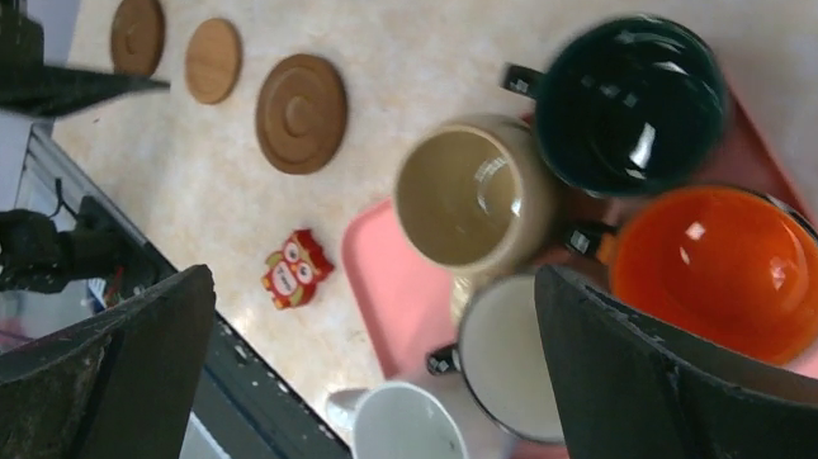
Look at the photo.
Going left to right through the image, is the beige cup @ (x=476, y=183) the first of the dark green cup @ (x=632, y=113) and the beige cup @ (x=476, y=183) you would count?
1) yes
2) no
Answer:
1
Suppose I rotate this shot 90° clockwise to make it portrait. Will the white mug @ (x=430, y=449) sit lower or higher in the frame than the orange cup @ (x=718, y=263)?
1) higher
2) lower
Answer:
1
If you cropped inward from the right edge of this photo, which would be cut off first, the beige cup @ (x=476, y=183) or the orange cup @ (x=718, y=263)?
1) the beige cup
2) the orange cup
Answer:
2
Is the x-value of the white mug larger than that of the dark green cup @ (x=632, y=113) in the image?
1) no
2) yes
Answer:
1
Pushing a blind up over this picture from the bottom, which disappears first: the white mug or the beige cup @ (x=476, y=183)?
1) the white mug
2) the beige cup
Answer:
1
